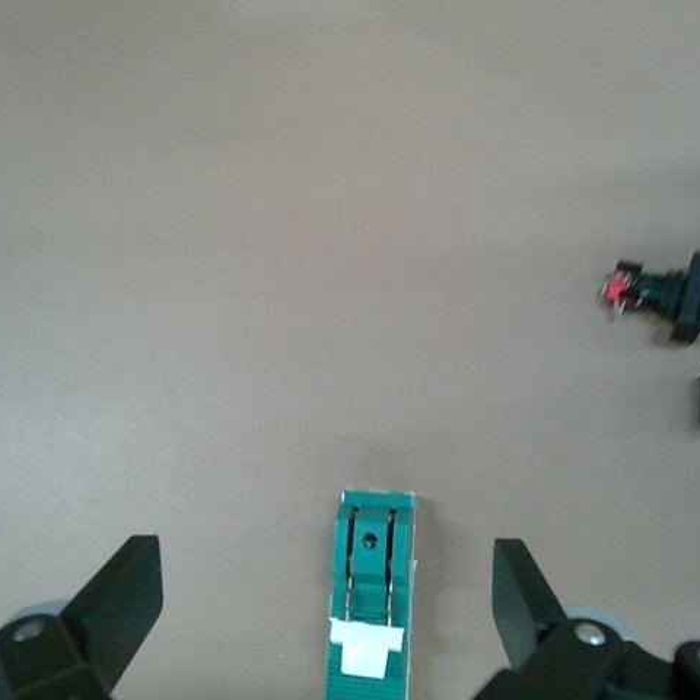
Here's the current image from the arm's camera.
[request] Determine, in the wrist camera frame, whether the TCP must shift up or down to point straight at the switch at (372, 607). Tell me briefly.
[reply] Down, as the camera sees it.
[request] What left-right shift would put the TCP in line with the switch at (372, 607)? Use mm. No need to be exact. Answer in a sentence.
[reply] It comes to 16 millimetres to the right.
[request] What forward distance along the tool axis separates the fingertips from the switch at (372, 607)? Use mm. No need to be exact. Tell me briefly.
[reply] 133 millimetres in the pointing direction.
